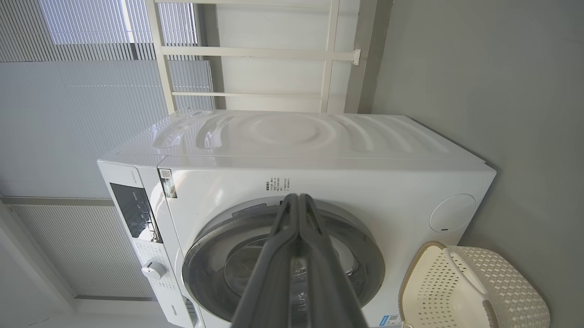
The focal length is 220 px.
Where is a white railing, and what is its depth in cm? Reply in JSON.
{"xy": [327, 55], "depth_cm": 101.4}
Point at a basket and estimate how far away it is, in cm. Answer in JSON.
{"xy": [491, 293], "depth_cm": 32.9}
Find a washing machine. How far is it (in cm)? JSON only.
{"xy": [201, 176], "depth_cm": 39.9}
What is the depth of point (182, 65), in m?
1.05
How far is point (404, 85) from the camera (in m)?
0.79
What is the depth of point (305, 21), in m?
1.01
